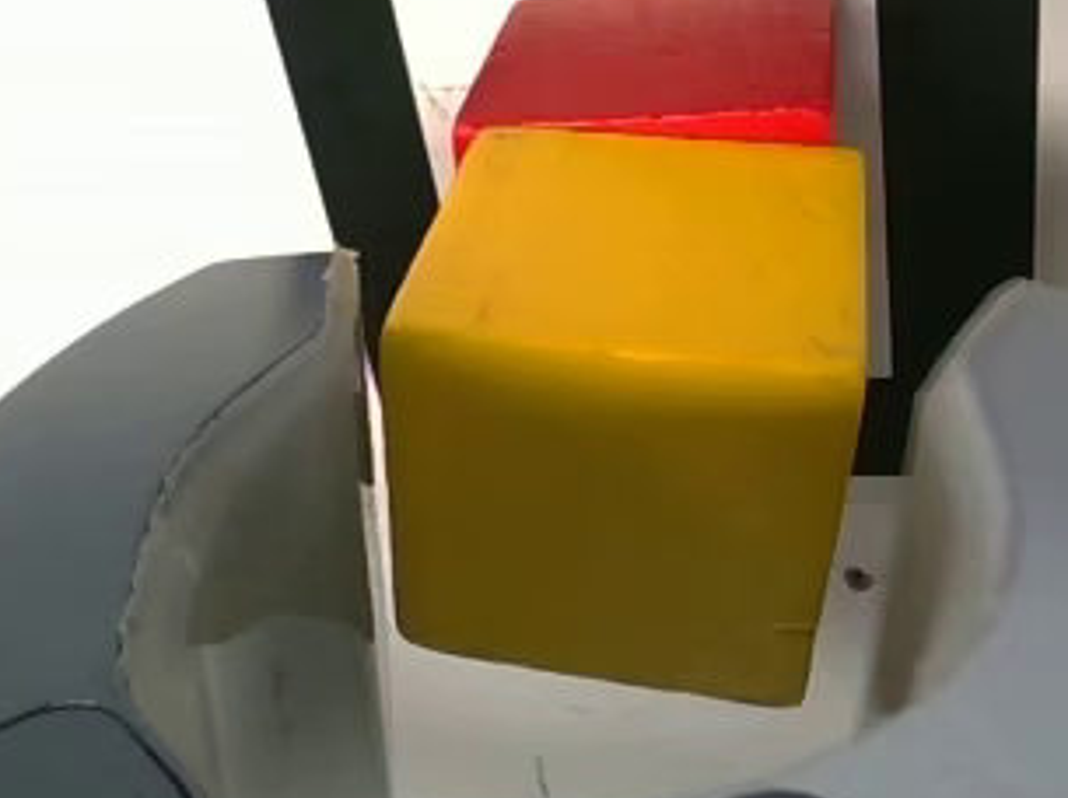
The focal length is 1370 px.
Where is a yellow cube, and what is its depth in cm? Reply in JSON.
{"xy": [628, 411], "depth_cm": 11.5}
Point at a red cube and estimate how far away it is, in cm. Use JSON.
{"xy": [663, 61], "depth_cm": 15.4}
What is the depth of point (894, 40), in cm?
16.9
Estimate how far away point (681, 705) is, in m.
0.249
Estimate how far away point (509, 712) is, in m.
0.263
